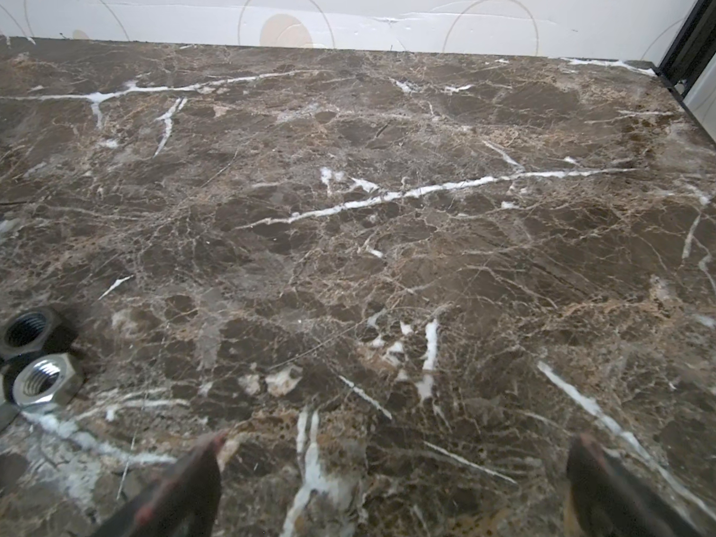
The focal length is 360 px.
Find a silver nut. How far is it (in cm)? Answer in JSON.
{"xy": [46, 384], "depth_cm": 16.0}
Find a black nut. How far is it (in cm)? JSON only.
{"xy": [36, 335], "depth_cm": 16.7}
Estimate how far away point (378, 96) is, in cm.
30.7
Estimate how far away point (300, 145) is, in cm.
26.7
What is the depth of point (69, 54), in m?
0.335
